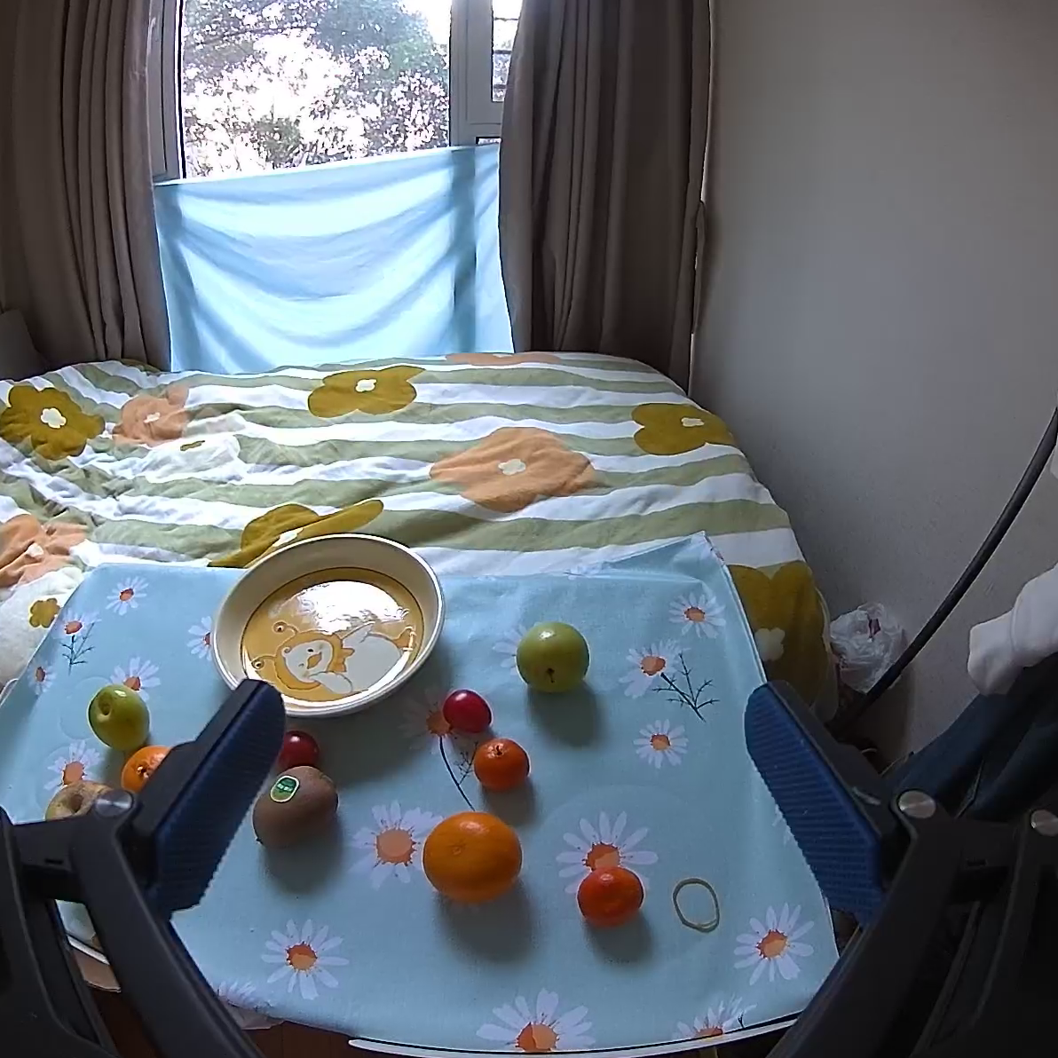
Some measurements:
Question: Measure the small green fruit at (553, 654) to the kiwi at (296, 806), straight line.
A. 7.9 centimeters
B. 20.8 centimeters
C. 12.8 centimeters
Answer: B. 20.8 centimeters

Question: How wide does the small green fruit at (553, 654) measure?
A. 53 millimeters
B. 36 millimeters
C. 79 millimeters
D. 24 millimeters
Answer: A. 53 millimeters

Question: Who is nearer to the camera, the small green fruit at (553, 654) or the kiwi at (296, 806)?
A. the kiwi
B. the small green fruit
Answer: A. the kiwi

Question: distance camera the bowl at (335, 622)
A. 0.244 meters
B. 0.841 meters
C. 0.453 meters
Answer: C. 0.453 meters

